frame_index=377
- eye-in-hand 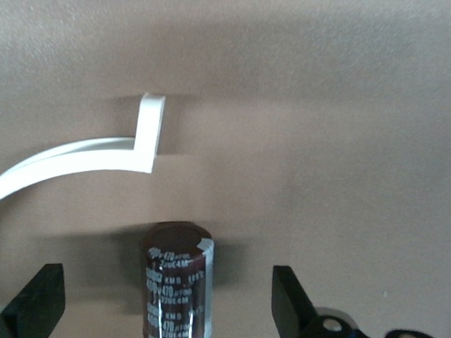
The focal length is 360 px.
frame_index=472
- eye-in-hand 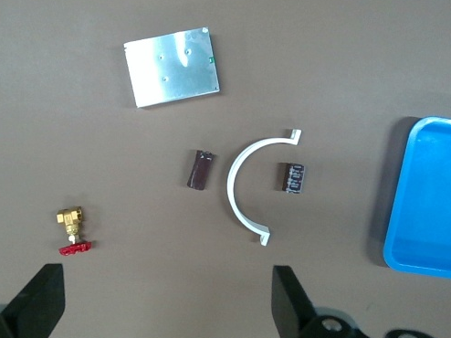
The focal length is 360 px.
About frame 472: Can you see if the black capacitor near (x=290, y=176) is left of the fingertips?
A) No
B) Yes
A)
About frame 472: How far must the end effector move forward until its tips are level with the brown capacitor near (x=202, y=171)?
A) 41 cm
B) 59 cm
A)
